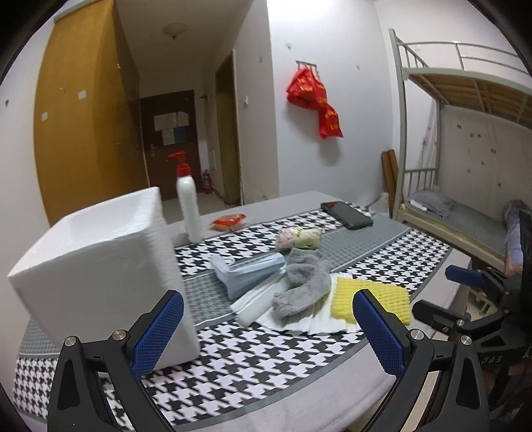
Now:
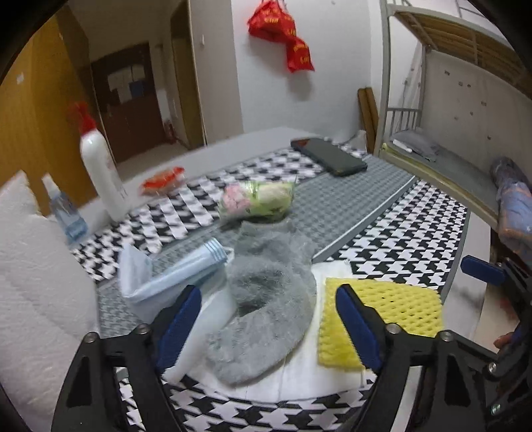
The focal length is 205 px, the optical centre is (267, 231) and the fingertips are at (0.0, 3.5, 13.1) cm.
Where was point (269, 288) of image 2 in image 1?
[306, 277]
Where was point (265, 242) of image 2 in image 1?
[304, 258]
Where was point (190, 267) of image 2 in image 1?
[265, 263]
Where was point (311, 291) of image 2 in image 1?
[328, 282]
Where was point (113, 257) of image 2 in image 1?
[194, 263]
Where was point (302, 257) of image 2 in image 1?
[325, 268]
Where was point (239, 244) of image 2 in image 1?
[289, 259]
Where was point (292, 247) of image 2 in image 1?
[319, 264]
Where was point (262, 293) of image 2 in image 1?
[303, 280]
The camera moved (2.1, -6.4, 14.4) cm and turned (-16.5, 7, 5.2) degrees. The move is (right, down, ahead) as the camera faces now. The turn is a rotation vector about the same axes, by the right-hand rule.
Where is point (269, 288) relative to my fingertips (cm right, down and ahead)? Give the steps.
Match in image 1: (306, 277)
Lens distortion: small
With the camera's turn undone = (306, 277) rotated by (16.5, -7, -5.2) degrees = (281, 214)
Shift in y = 214 - 288 = -74 px
Pixels from centre = 214 - 231 = -17 px
Depth = (focal length * move down - pixels from centre * move ahead) / shift = (205 * (-6.4) - (-17) * 14.4) / (-74) = (-1312 - (-244.8)) / (-74) = -1067.2 / (-74) = 14.4 cm
Right of the camera = (x - centre x) * depth / focal length = (269 - 267) * 14.4 / 205 = 0.1 cm
Down from the camera = (y - centre y) * depth / focal length = (288 - 231) * 14.4 / 205 = 4.0 cm
From the fingertips = (right, down, depth) - fingertips = (0.1, 4.0, 14.4) - (0.0, 3.5, 13.1) = (0.1, 0.5, 1.3) cm
If I closed now, would that point be between the fingertips? maybe
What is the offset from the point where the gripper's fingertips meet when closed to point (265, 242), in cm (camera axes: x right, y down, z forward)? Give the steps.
Match in image 1: (304, 258)
Lens distortion: small
With the camera's turn undone = (304, 258) rotated by (16.5, -7, -5.2) degrees = (278, 196)
Shift in y = 196 - 242 = -46 px
Pixels from centre = 196 - 231 = -35 px
Depth = (focal length * move down - pixels from centre * move ahead) / shift = (205 * (-6.4) - (-35) * 14.4) / (-46) = (-1312 - (-504)) / (-46) = -808 / (-46) = 17.6 cm
Right of the camera = (x - centre x) * depth / focal length = (265 - 267) * 17.6 / 205 = -0.2 cm
Down from the camera = (y - centre y) * depth / focal length = (242 - 231) * 17.6 / 205 = 0.9 cm
From the fingertips = (right, down, depth) - fingertips = (-0.2, 0.9, 17.6) - (0.0, 3.5, 13.1) = (-0.2, -2.6, 4.5) cm
If I closed now, would that point be between the fingertips? no
